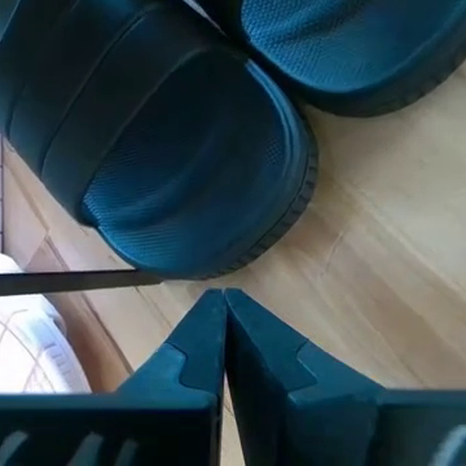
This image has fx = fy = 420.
(1) Estimate how far from the lens the black slide at (154, 144) is. Tell me briefly.
Solution: Roughly 6.3 in from the viewpoint.
(2) Relative to my fingertips, how far to the side is the black slide at (154, 144)? Tell me briefly.
Solution: I'd say 0.9 in left.
